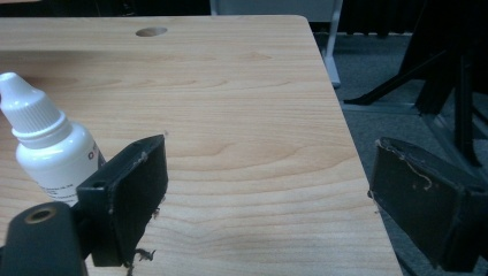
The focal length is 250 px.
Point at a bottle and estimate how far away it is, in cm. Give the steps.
Position in the image: (48, 150)
Endpoints: (17, 159), (64, 112)
Size in pixels = sqrt((64 - 17)^2 + (159 - 112)^2) = 66 px
True size ≈ 2.8 cm
Depth = focal length * true size / size in pixels = 250 * 2.8 / 66 = 10.6 cm
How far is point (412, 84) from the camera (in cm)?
129.2
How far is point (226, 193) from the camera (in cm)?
15.5
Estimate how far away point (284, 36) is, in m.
0.365
